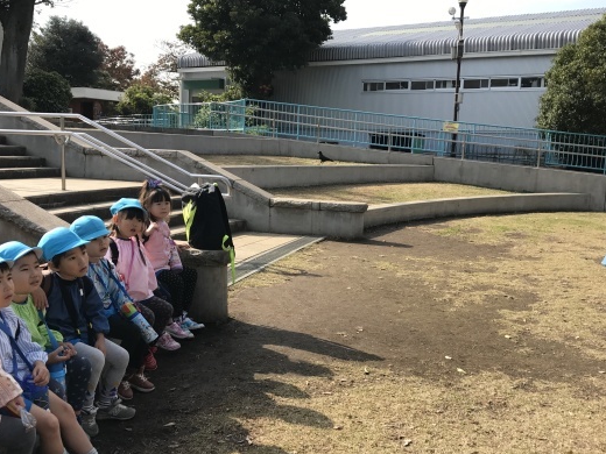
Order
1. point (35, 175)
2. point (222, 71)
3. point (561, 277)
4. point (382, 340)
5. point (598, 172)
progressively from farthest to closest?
point (222, 71)
point (598, 172)
point (35, 175)
point (561, 277)
point (382, 340)

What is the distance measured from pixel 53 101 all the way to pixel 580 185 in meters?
18.4

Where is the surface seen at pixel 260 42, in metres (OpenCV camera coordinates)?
(-1.73, -7.55, 24.84)

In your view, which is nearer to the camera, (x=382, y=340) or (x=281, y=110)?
(x=382, y=340)

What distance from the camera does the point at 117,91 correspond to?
43014 millimetres

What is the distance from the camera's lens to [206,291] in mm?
5173

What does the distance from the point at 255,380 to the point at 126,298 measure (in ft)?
3.40

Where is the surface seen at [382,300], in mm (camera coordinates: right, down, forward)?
(837, 776, 6227)

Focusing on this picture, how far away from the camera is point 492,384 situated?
415 cm

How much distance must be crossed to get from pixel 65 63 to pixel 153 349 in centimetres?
4055

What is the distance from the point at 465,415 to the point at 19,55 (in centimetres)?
1834

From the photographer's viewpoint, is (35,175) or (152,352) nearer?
(152,352)

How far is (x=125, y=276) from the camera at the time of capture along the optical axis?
4248 mm

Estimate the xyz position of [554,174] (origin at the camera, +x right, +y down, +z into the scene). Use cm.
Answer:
(683, -144, 1619)

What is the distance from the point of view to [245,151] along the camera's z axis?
15616 millimetres

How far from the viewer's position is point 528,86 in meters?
21.9

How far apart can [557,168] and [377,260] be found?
11.4 meters

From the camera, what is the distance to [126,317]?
3.81 metres

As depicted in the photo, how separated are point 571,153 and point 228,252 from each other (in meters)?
14.8

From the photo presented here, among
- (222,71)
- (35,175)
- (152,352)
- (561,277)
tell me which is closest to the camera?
(152,352)

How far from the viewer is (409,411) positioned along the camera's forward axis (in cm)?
368

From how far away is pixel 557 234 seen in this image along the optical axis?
35.8ft

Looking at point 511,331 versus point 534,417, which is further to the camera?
point 511,331
